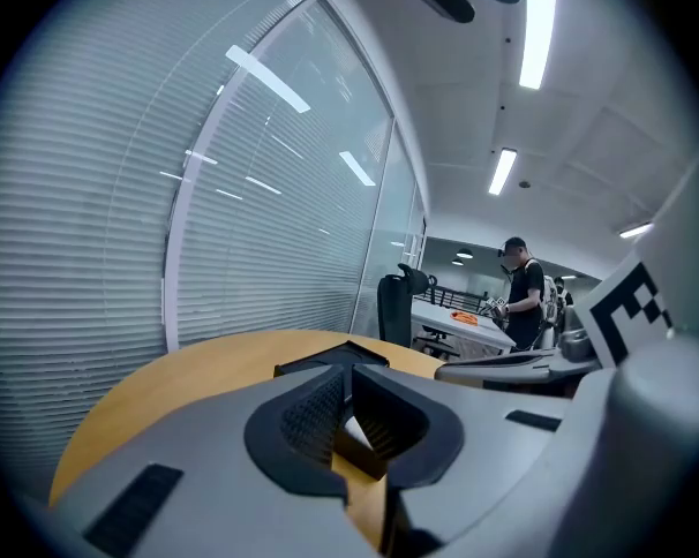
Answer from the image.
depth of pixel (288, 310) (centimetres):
72.7
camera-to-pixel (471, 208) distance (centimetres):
347.8
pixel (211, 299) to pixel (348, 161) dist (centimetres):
90.3
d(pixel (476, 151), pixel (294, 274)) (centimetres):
393.3
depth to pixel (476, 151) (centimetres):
243.2
